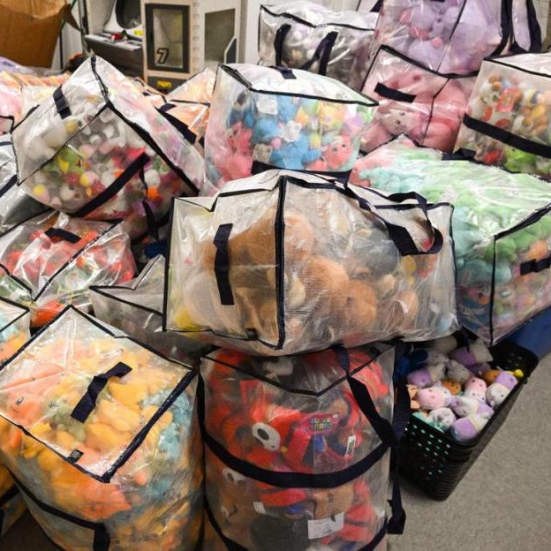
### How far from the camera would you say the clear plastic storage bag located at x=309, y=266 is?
about 137.9 cm

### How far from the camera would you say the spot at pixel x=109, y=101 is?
about 185.9 cm

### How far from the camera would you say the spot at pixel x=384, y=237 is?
about 143.5 cm

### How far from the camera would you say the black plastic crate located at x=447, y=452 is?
about 170.2 cm

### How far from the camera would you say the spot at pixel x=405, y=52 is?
about 216.1 cm

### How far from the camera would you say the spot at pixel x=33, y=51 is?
about 327.3 cm

